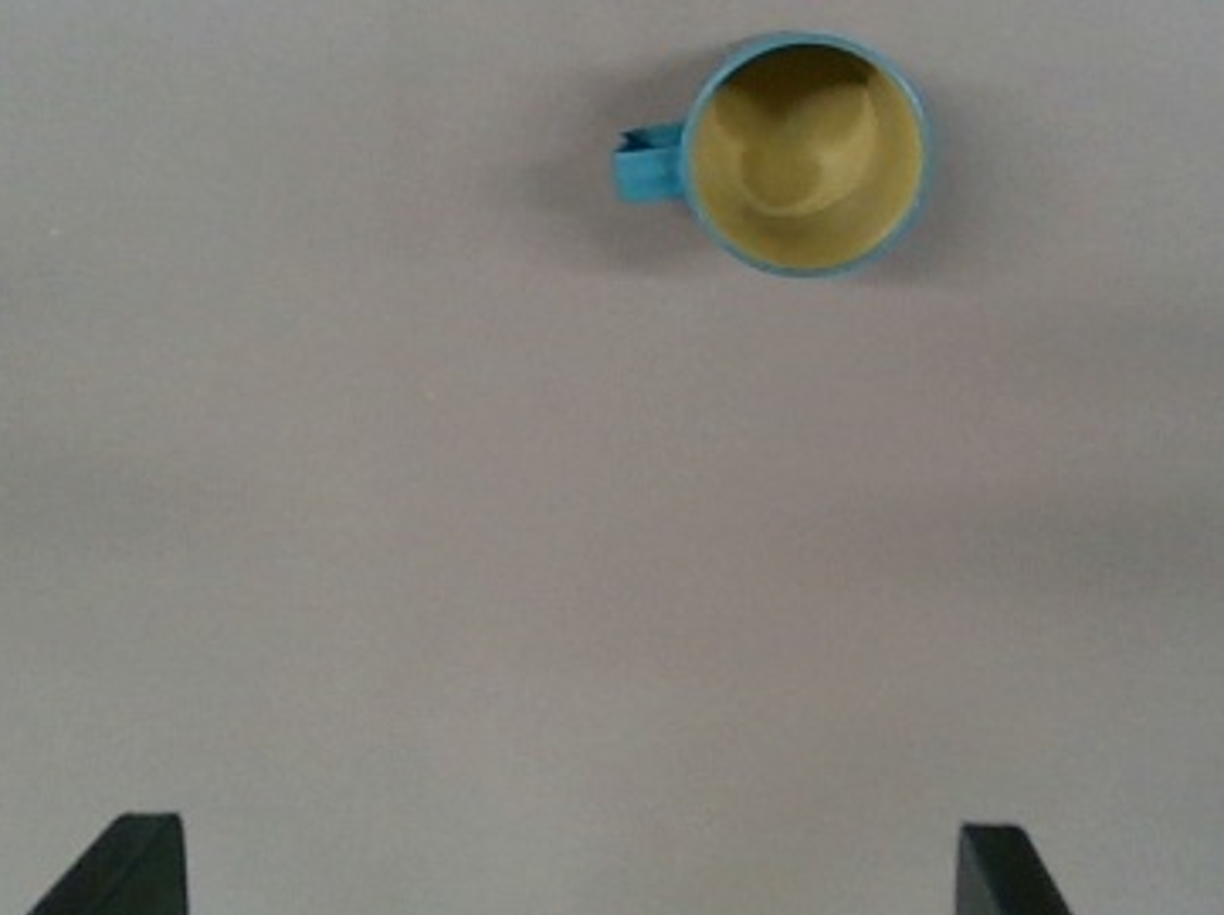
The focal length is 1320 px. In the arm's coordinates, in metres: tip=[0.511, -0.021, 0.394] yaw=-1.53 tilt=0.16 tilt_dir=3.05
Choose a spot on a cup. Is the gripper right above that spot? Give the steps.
Cup: pixel (801, 150)
Going straight down, the gripper lands at: (652, 262)
Error right in the image ≈ 0.062 m
Error up in the image ≈ 0.046 m
Image right, in the arm's axes = (cos(yaw), sin(yaw)) = (cos(-1.53), sin(-1.53)) = (0.041, -0.999)
Image up, in the arm's axes = (-sin(yaw), cos(yaw)) = (0.999, 0.041)
Move = error right × image right + error up × image up = 0.062 × (0.041, -0.999) + 0.046 × (0.999, 0.041) = (0.048, -0.060) m
Goal = tip + move = (0.511, -0.021) + (0.048, -0.060) = (0.559, -0.081) m
Distance to move = √(0.048² + (-0.060)²) = 0.077 m
Lined up (within 0.02 m)? 0.077 ≥ 0.02, so no
